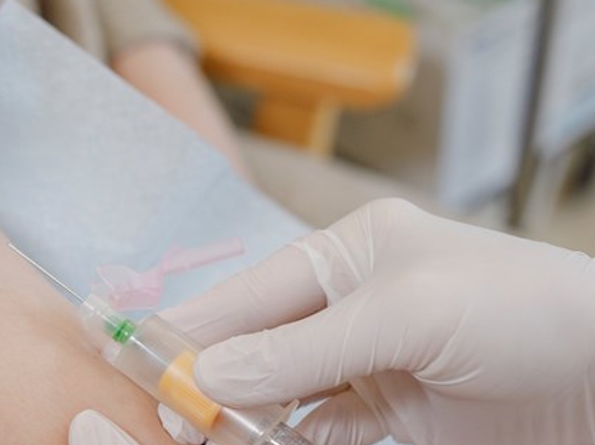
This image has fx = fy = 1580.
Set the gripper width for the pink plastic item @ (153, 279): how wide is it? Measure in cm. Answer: Approximately 1.4 centimetres.
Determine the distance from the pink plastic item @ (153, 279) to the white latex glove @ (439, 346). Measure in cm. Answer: Approximately 10.4 centimetres.
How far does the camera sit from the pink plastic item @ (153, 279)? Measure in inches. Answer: Approximately 21.8 inches.
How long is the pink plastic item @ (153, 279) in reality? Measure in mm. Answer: Approximately 51 millimetres.
